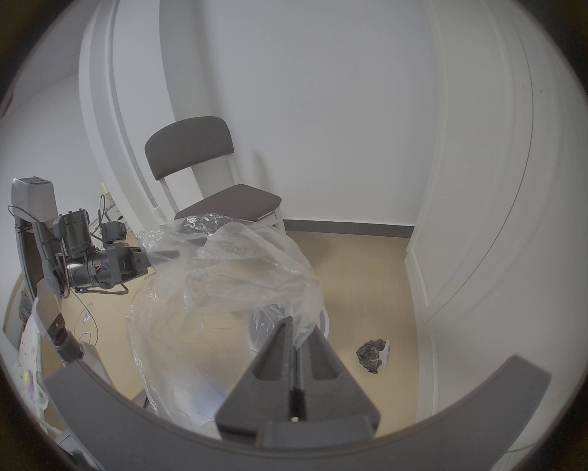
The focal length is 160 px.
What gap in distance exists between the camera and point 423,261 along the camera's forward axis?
516 millimetres

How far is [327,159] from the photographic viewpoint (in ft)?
2.47

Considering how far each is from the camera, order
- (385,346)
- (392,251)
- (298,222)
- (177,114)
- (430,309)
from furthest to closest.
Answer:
(298,222), (392,251), (177,114), (430,309), (385,346)

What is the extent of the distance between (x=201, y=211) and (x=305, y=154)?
0.57m

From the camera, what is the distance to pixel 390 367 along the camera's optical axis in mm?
405

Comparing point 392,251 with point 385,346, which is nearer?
point 385,346

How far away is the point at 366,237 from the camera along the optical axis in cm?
95.3

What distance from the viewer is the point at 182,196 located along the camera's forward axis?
32.08 inches

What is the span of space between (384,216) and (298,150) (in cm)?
61.5

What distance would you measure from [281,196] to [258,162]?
24.8 cm

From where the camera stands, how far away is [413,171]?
2.116ft

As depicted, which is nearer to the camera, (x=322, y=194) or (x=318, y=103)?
(x=318, y=103)

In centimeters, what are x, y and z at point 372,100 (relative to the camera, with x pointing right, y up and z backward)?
(34.6, 59.5, -51.5)

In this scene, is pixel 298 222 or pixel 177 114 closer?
pixel 177 114

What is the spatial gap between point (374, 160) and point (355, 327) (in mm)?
763

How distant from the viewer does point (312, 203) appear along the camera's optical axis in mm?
941

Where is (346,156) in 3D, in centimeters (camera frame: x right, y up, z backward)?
(26.2, 39.8, -71.5)

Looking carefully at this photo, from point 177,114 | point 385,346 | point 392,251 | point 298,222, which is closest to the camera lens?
point 385,346

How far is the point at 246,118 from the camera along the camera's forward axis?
71.0cm

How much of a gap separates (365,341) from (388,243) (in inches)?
23.67

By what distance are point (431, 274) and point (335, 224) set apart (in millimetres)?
627

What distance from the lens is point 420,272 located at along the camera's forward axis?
0.52 m

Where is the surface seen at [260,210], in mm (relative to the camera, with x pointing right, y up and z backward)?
(-107, 84, -500)
